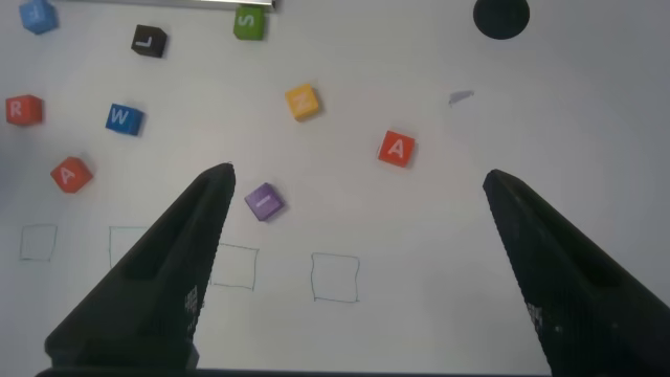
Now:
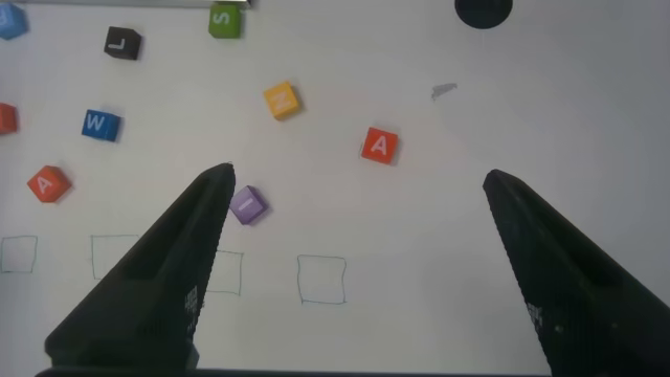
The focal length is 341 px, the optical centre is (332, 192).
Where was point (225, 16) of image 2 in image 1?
[250, 18]
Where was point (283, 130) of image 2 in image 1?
[302, 131]
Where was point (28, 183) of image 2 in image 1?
[52, 173]
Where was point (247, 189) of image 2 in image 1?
[265, 186]
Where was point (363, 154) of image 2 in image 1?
[380, 156]
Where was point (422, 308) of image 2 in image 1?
[433, 309]
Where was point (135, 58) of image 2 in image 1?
[160, 55]
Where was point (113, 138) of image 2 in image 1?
[136, 133]
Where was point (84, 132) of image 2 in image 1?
[108, 125]
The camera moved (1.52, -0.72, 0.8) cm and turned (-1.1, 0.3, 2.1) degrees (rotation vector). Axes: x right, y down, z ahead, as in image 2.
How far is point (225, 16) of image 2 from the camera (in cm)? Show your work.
Match in image 1: (250, 18)
Lens distortion: small
Corrected for the turn = (250, 18) rotated by (1.1, -0.3, -2.1) degrees = (241, 13)
Shift in x = 241 - 225 = 16 px
Pixels from centre = 241 - 332 = -91 px
Depth = (focal length × move right - pixels from centre × move ahead) / shift = (341 × 1.52 - (-91) × 0.8) / 16 = (518.32 - (-72.8)) / 16 = 591.12 / 16 = 36.9 cm
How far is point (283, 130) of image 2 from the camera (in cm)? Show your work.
Match in image 1: (302, 131)
Lens distortion: small
Corrected for the turn = (302, 131) rotated by (1.1, -0.3, -2.1) degrees = (298, 125)
Shift in x = 298 - 283 = 15 px
Pixels from centre = 298 - 332 = -34 px
Depth = (focal length × move right - pixels from centre × move ahead) / shift = (341 × 1.52 - (-34) × 0.8) / 15 = (518.32 - (-27.2)) / 15 = 545.52 / 15 = 36.4 cm
